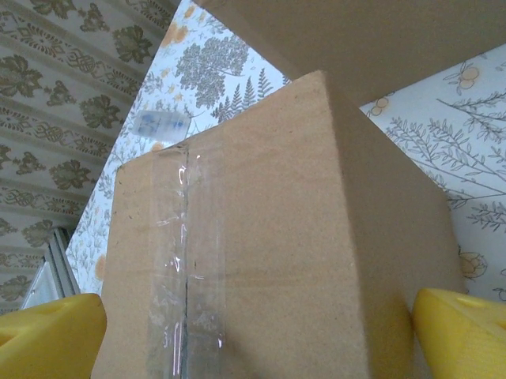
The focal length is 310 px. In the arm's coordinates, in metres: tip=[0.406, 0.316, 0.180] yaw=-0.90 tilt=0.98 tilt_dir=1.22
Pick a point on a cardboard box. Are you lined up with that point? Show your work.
Cardboard box: pixel (285, 229)
Going straight down, the gripper lands at: (259, 306)
Offset right in the picture ≈ 0.014 m
Offset up in the picture ≈ 0.021 m
Picture right, in the arm's axes = (cos(yaw), sin(yaw)) = (cos(-0.90), sin(-0.90)) = (0.622, -0.783)
Picture up, in the arm's axes = (-sin(yaw), cos(yaw)) = (0.783, 0.622)
Move = offset right * picture right + offset up * picture up = 0.014 * (0.622, -0.783) + 0.021 * (0.783, 0.622) = (0.025, 0.002) m
Goal = tip + move = (0.406, 0.316) + (0.025, 0.002) = (0.431, 0.318) m
Distance to move = sqrt(0.025^2 + 0.002^2) = 0.025 m
Lined up (within 0.02 m)? 0.025 >= 0.02, so no
